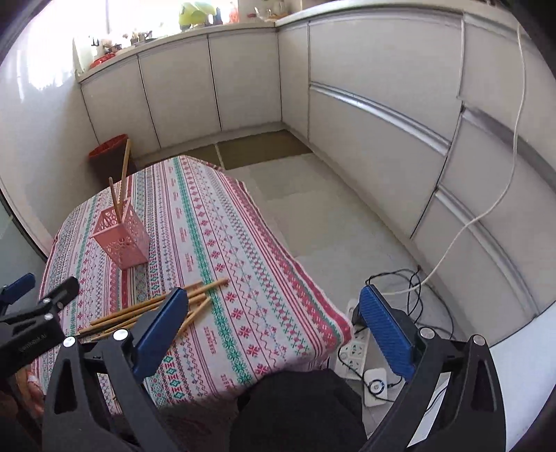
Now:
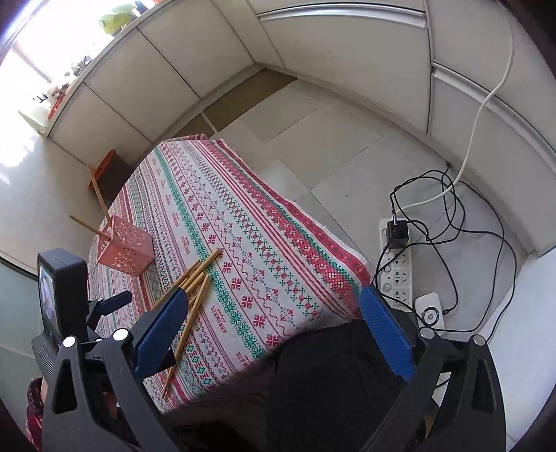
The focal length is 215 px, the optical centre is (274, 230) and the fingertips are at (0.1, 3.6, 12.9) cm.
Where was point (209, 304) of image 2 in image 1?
[202, 324]
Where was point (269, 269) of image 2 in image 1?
[272, 310]
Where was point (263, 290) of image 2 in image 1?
[263, 325]
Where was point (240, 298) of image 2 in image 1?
[238, 326]
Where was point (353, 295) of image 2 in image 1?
[335, 347]
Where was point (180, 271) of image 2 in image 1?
[176, 283]
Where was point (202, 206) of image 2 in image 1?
[216, 234]
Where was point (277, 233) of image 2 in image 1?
[286, 283]
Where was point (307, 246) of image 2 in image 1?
[308, 300]
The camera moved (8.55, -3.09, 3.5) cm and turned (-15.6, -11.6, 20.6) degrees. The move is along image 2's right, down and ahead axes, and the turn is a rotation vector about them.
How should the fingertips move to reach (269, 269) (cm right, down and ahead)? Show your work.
Same point in image 1: (272, 310)
Lens distortion: small
With the camera's turn undone = (272, 310) rotated by (15.6, 11.6, -20.6) degrees = (332, 239)
Parallax in x = 332 - 269 = 63 px
Pixels from centre = 332 - 274 = 58 px
Depth = (focal length * move right - pixels from centre * move ahead) / parallax = (215 * 8.55 - 58 * 3.5) / 63 = (1838.25 - 203) / 63 = 1635.25 / 63 = 26.0 cm
Right of the camera = (x - centre x) * depth / focal length = (269 - 274) * 26.0 / 215 = -0.6 cm
Down from the camera = (y - centre y) * depth / focal length = (269 - 230) * 26.0 / 215 = 4.7 cm
Offset = (right, down, depth) - fingertips = (-0.6, 4.7, 26.0) - (0.1, 3.6, 12.9) = (-0.7, 1.1, 13.1) cm
Would the fingertips close on that exact spot? no
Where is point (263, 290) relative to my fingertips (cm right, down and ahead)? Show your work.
Same point in image 1: (263, 325)
Lens distortion: small
With the camera's turn undone = (263, 325) rotated by (15.6, 11.6, -20.6) degrees = (328, 254)
Parallax in x = 328 - 263 = 65 px
Pixels from centre = 328 - 274 = 54 px
Depth = (focal length * move right - pixels from centre * move ahead) / parallax = (215 * 8.55 - 54 * 3.5) / 65 = (1838.25 - 189) / 65 = 1649.25 / 65 = 25.4 cm
Right of the camera ~ -1.3 cm
Down from the camera ~ 7.3 cm
Offset = (right, down, depth) - fingertips = (-1.3, 7.3, 25.4) - (0.1, 3.6, 12.9) = (-1.4, 3.7, 12.5) cm
Would the fingertips close on that exact spot? no
